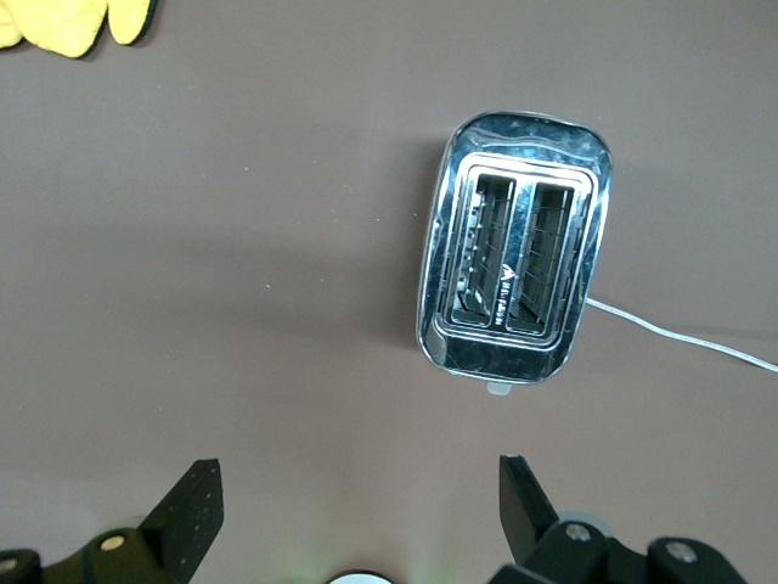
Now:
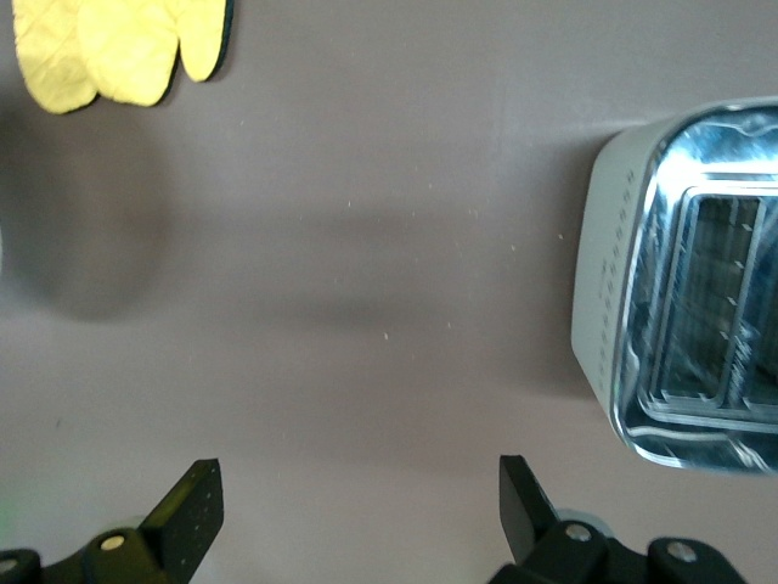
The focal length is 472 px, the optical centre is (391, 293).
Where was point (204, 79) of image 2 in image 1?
[128, 44]
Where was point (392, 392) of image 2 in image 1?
[269, 335]
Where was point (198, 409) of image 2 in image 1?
[90, 342]
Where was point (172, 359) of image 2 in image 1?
[69, 293]
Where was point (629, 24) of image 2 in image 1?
[474, 56]
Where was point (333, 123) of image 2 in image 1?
[239, 98]
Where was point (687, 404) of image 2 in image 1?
[467, 326]
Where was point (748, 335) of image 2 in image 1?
[508, 276]
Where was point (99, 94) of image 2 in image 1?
[24, 38]
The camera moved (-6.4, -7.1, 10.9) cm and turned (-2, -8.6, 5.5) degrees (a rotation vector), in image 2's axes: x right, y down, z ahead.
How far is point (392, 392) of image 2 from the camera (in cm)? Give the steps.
Match in image 1: (269, 335)
Lens distortion: small
Without the rotation = (269, 335) rotated by (2, 8.6, -5.5) degrees = (346, 325)
Disparity in y = 325 - 392 = -67 px
Pixels from centre = 325 - 293 = 32 px
Depth = (focal length · move down - pixels from centre · move ahead) / disparity = (472 · (-7.1) - 32 · 10.9) / (-67) = (-3351.2 - 348.8) / (-67) = -3700 / (-67) = 55.2 cm
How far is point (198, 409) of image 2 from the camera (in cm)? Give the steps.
Match in image 1: (90, 342)
Lens distortion: small
Without the rotation = (90, 342) rotated by (2, 8.6, -5.5) degrees = (187, 345)
Disparity in y = 345 - 409 = -64 px
Pixels from centre = 345 - 293 = 52 px
Depth = (focal length · move down - pixels from centre · move ahead) / disparity = (472 · (-7.1) - 52 · 10.9) / (-64) = (-3351.2 - 566.8) / (-64) = -3918 / (-64) = 61.2 cm
